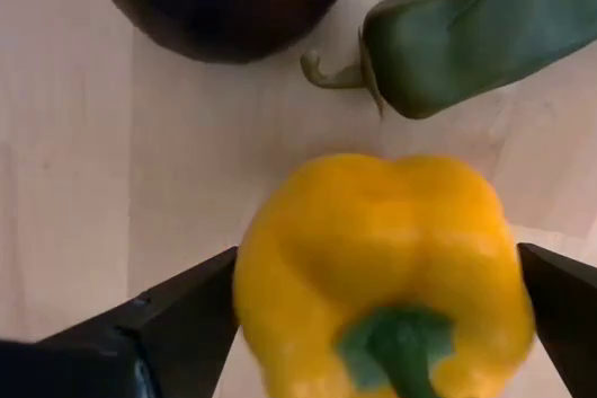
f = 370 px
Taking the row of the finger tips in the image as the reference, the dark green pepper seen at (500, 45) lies above it.
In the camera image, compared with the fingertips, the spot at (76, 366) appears lower.
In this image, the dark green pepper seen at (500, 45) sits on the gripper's right.
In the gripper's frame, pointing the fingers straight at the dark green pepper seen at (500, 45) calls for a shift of 1.2 inches to the right and 2.4 inches up.
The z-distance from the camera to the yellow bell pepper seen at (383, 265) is 3.0 inches.
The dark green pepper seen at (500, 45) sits 3.8 inches from the camera.
